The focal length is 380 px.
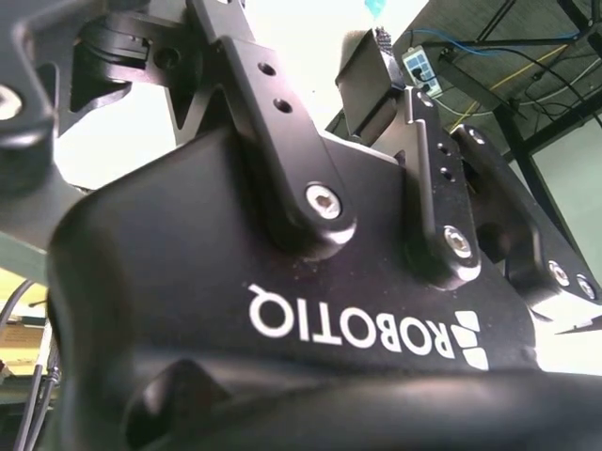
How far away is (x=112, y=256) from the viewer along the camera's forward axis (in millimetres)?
61

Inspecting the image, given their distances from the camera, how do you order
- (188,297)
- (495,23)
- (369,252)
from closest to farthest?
(188,297), (369,252), (495,23)

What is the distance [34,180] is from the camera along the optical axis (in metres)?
0.072

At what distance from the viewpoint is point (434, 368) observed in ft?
0.249

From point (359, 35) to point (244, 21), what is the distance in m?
0.067

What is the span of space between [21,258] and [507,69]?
1737mm

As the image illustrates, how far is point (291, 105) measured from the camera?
0.091 m

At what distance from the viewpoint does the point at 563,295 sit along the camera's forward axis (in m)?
0.106

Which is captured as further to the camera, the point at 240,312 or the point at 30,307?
the point at 30,307

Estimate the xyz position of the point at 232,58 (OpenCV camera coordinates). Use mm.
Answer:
(-16, -41, 92)

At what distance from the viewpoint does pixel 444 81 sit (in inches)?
58.53

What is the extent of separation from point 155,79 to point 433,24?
4.713 ft

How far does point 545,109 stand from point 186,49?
1895 mm

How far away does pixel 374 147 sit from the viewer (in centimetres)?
13.8

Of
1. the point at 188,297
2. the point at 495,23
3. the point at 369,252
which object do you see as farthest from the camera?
the point at 495,23

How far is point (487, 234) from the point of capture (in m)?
0.129

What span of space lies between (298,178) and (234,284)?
0.083ft

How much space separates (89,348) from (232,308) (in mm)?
22

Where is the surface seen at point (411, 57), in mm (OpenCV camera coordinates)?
(423, -624, 1389)

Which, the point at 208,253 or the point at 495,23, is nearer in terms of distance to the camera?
the point at 208,253

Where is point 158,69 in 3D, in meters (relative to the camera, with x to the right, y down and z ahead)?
(-0.045, -0.050, 0.119)

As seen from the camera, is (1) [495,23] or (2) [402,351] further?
(1) [495,23]

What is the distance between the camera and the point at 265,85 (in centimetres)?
9.1
